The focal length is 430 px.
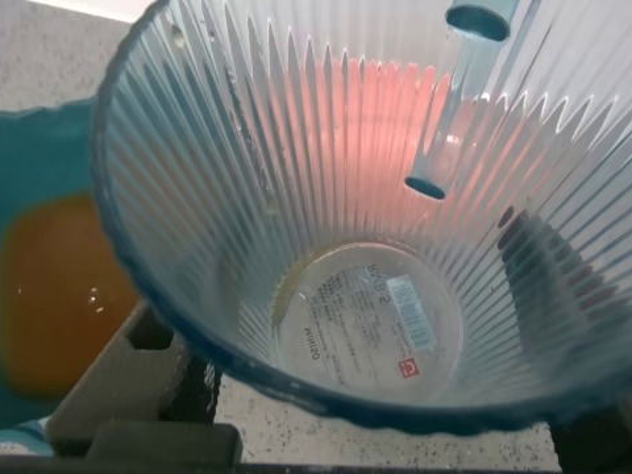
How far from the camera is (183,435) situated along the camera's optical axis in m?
0.065

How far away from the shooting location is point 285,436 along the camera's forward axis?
0.290m

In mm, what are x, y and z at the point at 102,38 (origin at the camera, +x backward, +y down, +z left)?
(-435, -197, 212)

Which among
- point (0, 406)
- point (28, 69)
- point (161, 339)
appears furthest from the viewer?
point (28, 69)

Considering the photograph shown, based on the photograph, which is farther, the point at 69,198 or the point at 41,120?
the point at 69,198

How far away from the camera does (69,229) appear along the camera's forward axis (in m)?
0.337

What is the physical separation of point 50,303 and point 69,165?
103mm

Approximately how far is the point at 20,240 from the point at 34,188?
40 mm

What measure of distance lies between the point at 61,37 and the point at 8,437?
14.96 inches

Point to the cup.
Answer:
(433,224)

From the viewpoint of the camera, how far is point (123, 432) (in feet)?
0.214

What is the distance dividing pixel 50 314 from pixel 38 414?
0.079 m

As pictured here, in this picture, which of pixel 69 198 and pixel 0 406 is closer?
pixel 0 406

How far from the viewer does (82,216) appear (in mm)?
340

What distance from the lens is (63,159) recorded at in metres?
0.326

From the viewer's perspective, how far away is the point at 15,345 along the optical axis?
296 mm

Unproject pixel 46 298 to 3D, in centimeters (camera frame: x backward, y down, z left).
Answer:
(-31.6, 4.4, 19.4)

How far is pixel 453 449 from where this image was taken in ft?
0.940
